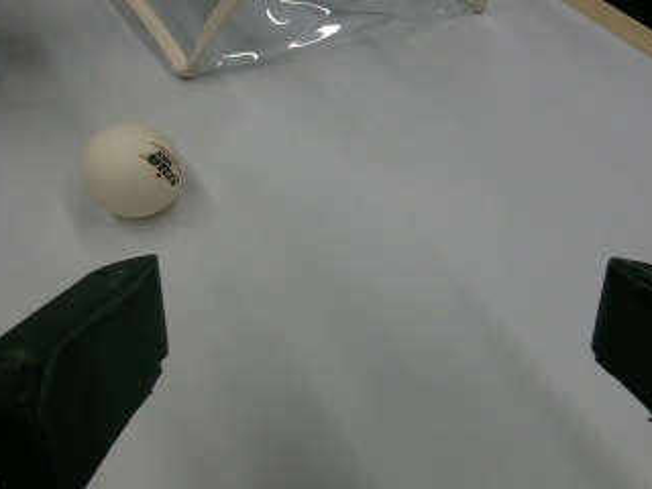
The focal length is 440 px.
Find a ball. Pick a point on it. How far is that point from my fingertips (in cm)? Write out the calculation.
Where the fingertips would meet: pixel (376, 269), depth ~ 11.2 cm
Ball: pixel (131, 172), depth ~ 17.2 cm
Forward = object depth - fingertip depth = 17.2 - 11.2 = 6.0 cm
Right of the fingertips ~ -9.1 cm
Down from the fingertips ~ -3.4 cm
Total distance = sqrt(forward**2 + right**2 + down**2) = sqrt(6.0**2 + (-9.1)**2 + (-3.4)**2) = 11.4 cm
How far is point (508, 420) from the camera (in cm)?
16.5
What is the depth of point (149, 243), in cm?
19.0
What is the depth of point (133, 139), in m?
0.174
